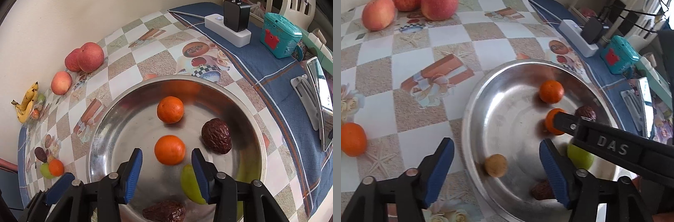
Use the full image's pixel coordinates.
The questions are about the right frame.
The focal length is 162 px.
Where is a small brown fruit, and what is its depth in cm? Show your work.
Position in the image: (495, 165)
Endpoints: (483, 165), (507, 165)
Span in pixels = 507 - 483 = 24 px
Real span: about 2.4 cm
Depth = focal length * real span / span in pixels = 162 * 2.4 / 24 = 16.2 cm
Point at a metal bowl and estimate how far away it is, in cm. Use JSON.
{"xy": [481, 107], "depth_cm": 18.8}
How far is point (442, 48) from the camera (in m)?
0.24
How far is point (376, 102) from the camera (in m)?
0.17
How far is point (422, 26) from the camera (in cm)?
26.1
